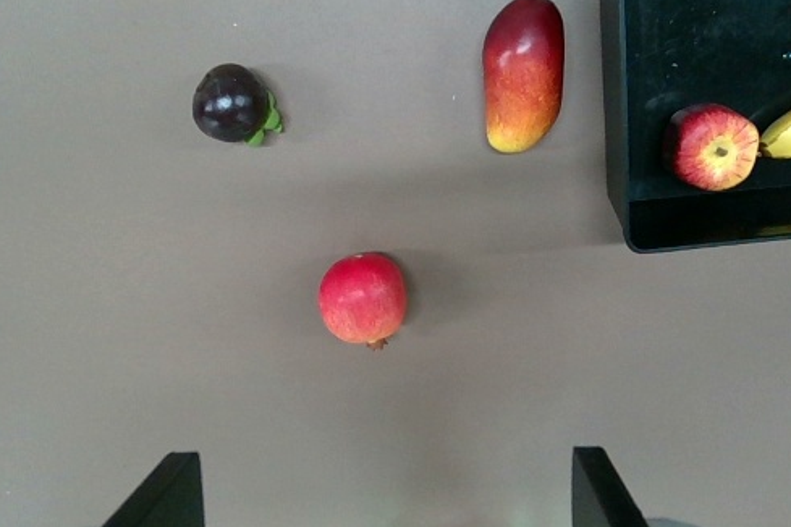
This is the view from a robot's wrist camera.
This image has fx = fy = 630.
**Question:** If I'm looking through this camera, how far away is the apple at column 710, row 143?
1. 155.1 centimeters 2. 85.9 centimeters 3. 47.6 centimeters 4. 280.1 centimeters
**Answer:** 3

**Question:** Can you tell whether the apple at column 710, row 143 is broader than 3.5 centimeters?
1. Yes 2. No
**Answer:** 1

